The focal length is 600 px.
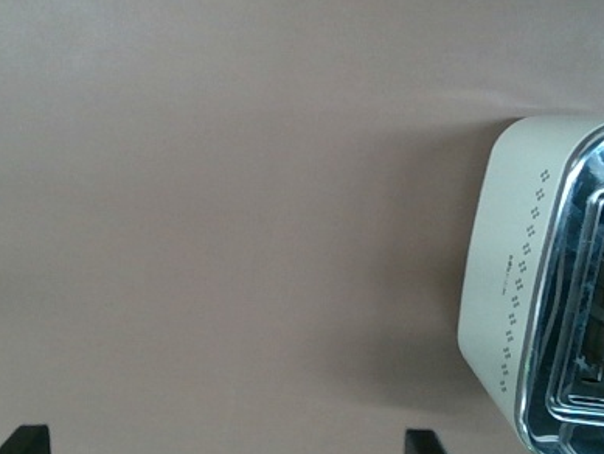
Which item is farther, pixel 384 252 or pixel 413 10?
pixel 384 252

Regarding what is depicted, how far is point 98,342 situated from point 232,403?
0.15 m

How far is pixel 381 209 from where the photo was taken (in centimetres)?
56.9

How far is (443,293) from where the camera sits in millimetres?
586

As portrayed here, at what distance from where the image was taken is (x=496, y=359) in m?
0.47

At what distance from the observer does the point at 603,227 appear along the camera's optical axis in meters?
0.40

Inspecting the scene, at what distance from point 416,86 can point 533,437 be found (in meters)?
0.31

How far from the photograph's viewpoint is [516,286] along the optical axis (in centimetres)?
44.7

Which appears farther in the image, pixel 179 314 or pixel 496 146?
pixel 179 314

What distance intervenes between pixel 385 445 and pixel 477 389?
0.354ft

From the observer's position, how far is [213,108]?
0.55 meters

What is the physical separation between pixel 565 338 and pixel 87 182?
0.42m

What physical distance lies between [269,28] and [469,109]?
0.20m

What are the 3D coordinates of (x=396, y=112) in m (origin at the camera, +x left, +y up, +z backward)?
(-0.086, 0.104, -0.553)

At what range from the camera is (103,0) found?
530 mm

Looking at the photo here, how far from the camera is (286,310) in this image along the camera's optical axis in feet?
1.92

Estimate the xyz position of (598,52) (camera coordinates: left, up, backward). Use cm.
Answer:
(-26.5, 15.7, -54.7)

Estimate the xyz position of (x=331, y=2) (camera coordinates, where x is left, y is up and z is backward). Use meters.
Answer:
(-0.026, 0.200, -0.534)

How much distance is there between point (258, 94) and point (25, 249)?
0.888ft

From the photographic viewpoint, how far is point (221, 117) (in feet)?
1.81
